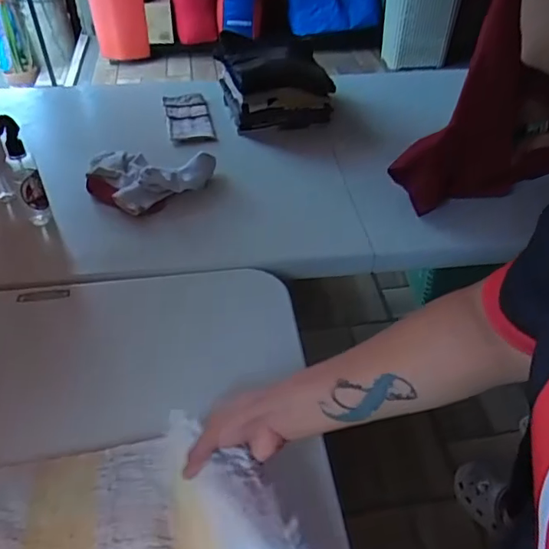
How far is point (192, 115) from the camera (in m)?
1.20
